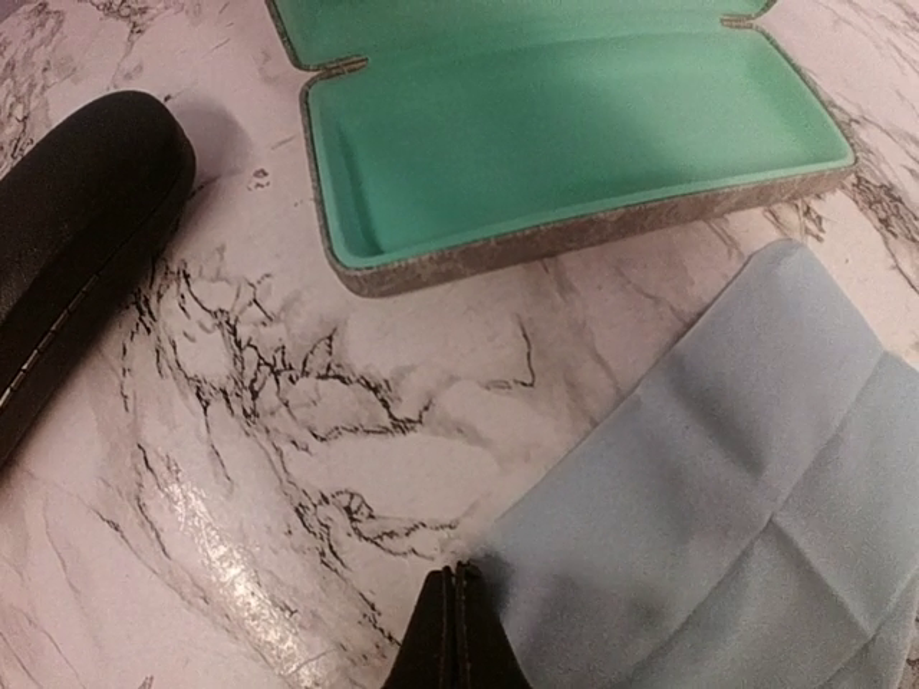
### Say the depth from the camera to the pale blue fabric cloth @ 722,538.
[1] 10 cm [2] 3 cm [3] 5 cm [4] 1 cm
1

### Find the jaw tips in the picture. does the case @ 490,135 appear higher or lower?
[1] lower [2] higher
2

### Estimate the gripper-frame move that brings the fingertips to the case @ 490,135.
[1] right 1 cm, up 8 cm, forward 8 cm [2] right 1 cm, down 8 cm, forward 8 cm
1

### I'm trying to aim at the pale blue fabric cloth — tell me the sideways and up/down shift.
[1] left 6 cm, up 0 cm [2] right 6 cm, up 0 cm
2

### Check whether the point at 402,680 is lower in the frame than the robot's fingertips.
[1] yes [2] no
1

